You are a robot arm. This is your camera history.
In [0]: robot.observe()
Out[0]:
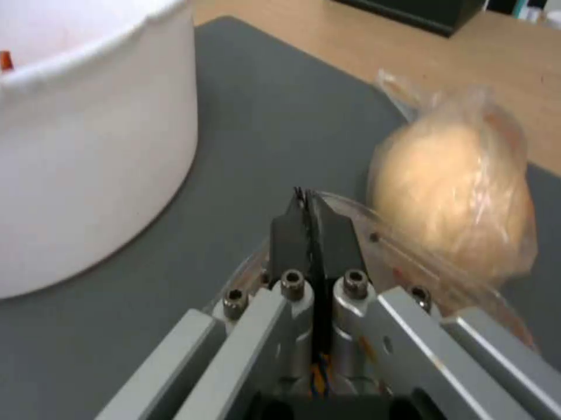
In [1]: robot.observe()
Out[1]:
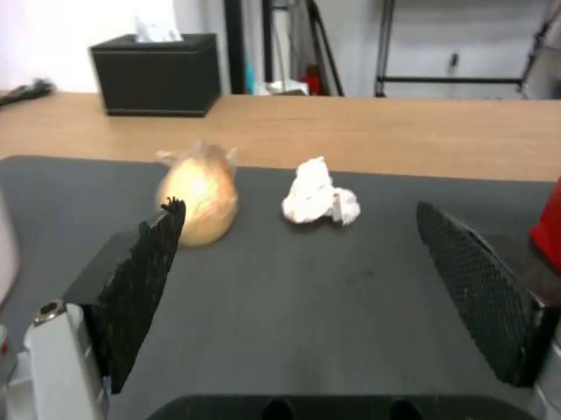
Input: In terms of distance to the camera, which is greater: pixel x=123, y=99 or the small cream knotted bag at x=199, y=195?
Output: Pixel x=123, y=99.
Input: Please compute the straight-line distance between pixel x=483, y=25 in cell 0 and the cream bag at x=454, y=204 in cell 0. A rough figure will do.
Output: 0.35 m.
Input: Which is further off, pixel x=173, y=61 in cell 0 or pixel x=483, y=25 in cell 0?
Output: Pixel x=483, y=25 in cell 0.
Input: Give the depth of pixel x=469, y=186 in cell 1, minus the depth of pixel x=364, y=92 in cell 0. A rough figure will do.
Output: 0.07 m.
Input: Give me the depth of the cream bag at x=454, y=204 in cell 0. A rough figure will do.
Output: 0.13 m.
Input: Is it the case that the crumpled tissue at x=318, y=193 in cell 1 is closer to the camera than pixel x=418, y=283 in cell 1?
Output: Nope.
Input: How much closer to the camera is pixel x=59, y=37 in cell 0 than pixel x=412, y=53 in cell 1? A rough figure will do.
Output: 2.34 m.
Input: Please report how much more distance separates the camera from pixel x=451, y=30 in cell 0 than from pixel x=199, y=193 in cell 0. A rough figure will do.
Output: 0.14 m.
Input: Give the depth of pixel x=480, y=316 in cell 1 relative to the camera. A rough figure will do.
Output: 0.09 m.
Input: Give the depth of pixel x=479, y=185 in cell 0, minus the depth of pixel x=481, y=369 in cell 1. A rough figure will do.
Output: -0.06 m.
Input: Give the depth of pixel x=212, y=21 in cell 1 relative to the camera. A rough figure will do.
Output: 0.81 m.
